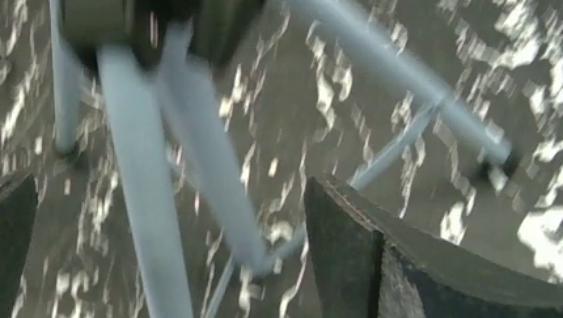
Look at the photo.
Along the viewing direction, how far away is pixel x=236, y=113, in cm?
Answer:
Pixel x=236, y=113 sits about 43.4 cm away.
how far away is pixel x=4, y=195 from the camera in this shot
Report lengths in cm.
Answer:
That's 11.8 cm.
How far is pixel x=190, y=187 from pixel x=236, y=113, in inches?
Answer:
2.7 in
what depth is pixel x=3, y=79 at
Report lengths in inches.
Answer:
18.4 in or so.
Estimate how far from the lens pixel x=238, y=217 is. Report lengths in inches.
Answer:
Roughly 10.5 in.
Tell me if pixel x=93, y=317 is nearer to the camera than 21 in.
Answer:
yes
